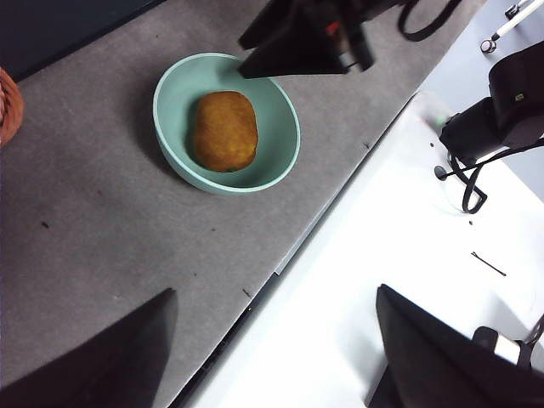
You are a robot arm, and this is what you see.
- Determine the left-right offset of the small oval brownish-orange fruit from the fingertips. Report lengths in metres.
- left 0.044 m
- i need the depth for the small oval brownish-orange fruit
Report lengths in metres.
- 0.310 m
- In the gripper's own coordinates, how far up or down is the small oval brownish-orange fruit from its approach axis in metres?
- up 0.017 m
